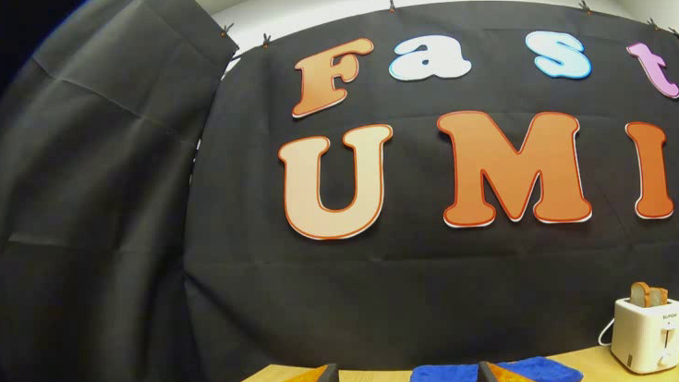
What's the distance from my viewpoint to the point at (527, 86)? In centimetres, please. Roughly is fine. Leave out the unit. 63
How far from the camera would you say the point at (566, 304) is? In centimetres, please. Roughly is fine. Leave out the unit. 48
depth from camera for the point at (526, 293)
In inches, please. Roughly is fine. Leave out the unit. 20
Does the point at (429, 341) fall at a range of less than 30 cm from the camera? no
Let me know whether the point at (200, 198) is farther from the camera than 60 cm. yes
